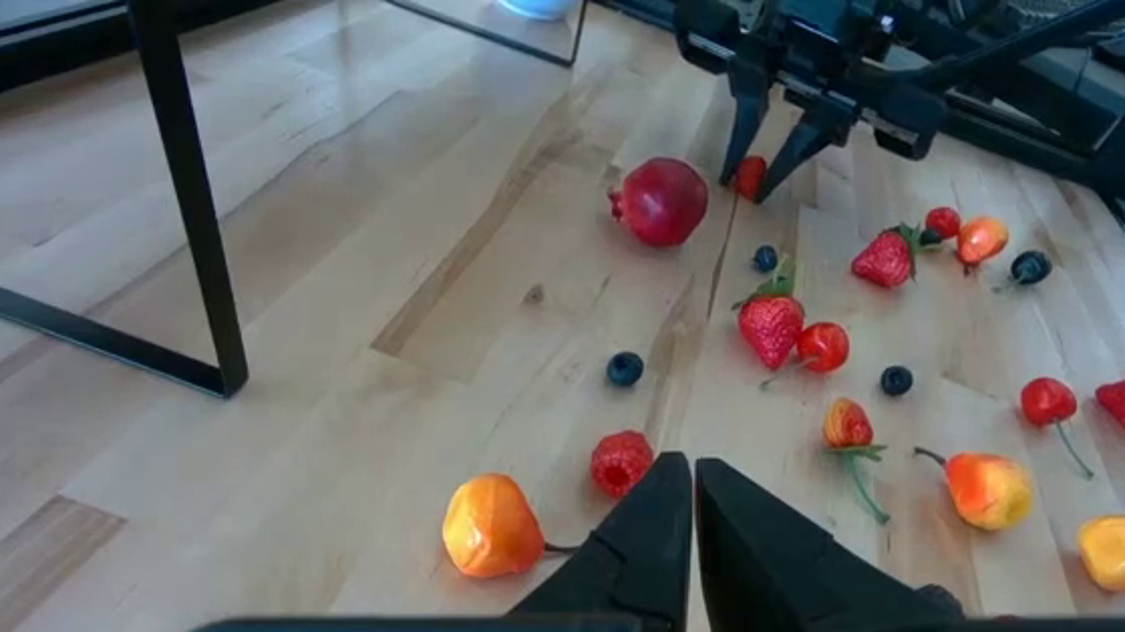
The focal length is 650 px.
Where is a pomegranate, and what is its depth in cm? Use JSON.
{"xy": [661, 200], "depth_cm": 36.0}
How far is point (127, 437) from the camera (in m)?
0.222
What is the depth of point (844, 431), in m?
0.301
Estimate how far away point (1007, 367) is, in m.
0.396
